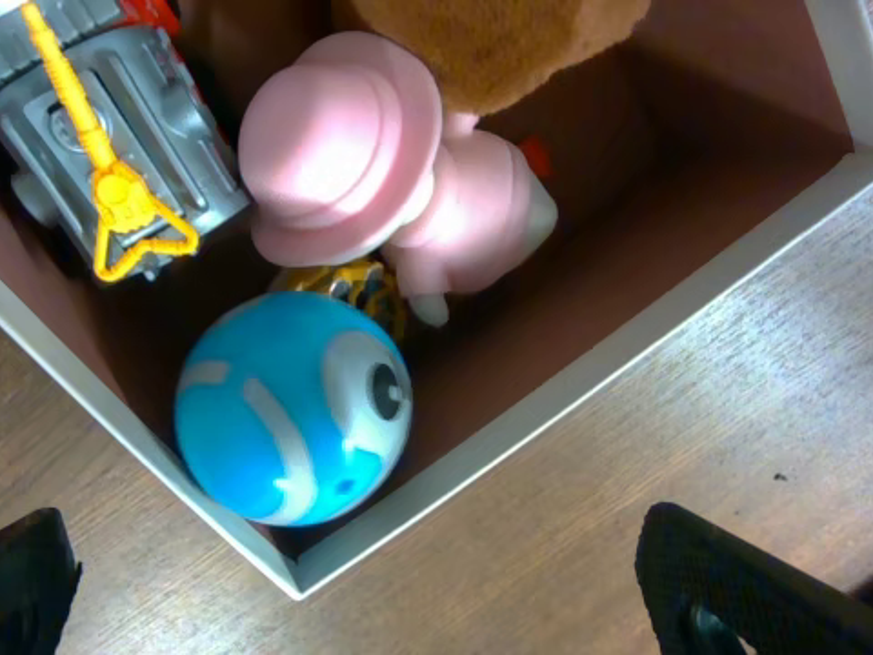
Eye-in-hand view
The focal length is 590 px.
For a robot that picked up the brown plush, which way would it carry it to reach the blue ball, left or right in the frame?
Left.
Is the blue ball skinnier than 3 centimetres? (Y/N)
N.
In this photo, which way must the blue ball travel vertically to reach the brown plush: up or down?
Up.
